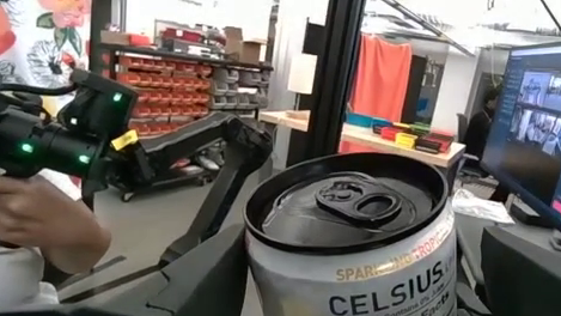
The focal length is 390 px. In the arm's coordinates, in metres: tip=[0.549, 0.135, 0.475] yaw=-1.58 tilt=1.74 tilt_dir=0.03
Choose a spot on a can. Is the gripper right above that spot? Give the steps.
Can: pixel (349, 238)
Spot straight below the gripper: (372, 241)
Error right in the image ≈ -0.009 m
Error up in the image ≈ -0.018 m
Image right, in the arm's axes = (cos(yaw), sin(yaw)) = (cos(-1.58), sin(-1.58)) = (-0.009, -1.000)
Image up, in the arm's axes = (-sin(yaw), cos(yaw)) = (1.000, -0.009)
Move = error right × image right + error up × image up = -0.009 × (-0.009, -1.000) + (-0.018) × (1.000, -0.009) = (-0.018, 0.009) m
New position = tip + move = (0.549, 0.135) + (-0.018, 0.009) = (0.531, 0.144) m
Distance to move = √((-0.018)² + 0.009²) = 0.02012 m
Lined up (within 0.02 m)? 0.02012 ≥ 0.02, so no
